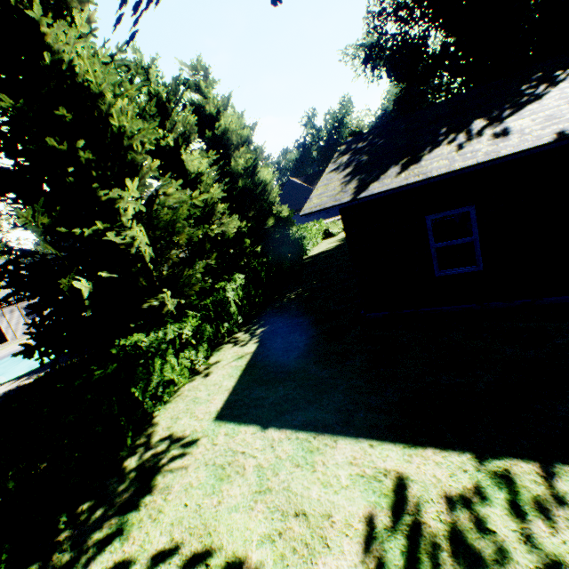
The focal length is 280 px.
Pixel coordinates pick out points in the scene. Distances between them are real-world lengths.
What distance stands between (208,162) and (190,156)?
43.2 inches

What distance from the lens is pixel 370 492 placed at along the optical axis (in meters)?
3.74

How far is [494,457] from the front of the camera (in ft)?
12.1

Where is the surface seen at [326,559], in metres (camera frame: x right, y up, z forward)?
(0.47, -3.07, 3.17)

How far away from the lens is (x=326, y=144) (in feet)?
252

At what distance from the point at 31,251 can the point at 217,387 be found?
6.07 metres

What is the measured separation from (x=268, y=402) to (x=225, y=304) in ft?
16.8

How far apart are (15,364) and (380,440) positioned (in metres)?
27.8

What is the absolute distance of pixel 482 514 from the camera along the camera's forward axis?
3154mm

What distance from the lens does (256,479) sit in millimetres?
4426

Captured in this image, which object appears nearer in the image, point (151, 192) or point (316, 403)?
point (316, 403)

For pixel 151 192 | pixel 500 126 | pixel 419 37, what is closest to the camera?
pixel 500 126

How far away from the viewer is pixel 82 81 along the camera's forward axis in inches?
311

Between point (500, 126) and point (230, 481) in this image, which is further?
point (500, 126)

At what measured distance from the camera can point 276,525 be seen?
3680mm

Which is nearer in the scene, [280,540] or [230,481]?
[280,540]

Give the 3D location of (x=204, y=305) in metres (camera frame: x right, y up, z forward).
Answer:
(-2.71, -0.71, 9.70)

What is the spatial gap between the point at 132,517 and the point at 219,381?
3479 mm

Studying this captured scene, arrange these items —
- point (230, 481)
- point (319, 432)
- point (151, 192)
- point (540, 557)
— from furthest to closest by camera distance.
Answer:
point (151, 192), point (319, 432), point (230, 481), point (540, 557)

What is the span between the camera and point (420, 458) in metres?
3.98

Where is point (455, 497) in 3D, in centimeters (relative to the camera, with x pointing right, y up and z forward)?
(204, -254, 339)

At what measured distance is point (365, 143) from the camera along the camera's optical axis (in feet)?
32.9

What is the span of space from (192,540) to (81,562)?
167 centimetres
